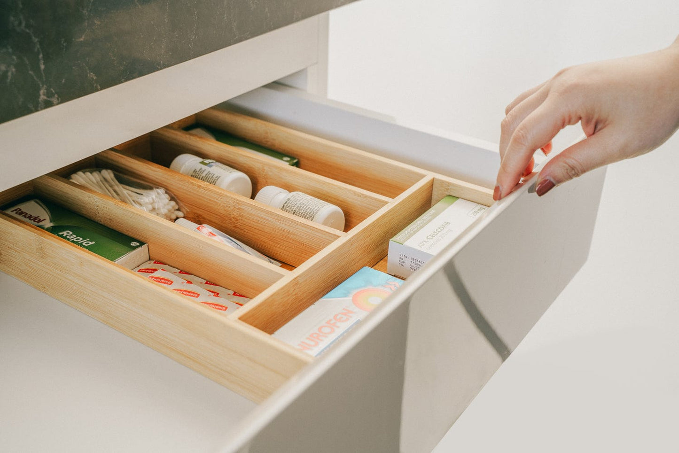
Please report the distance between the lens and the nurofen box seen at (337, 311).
~26.0 inches
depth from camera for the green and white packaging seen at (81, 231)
~28.0 inches
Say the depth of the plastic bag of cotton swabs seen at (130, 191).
~30.1 inches
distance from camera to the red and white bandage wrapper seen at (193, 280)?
~27.6 inches
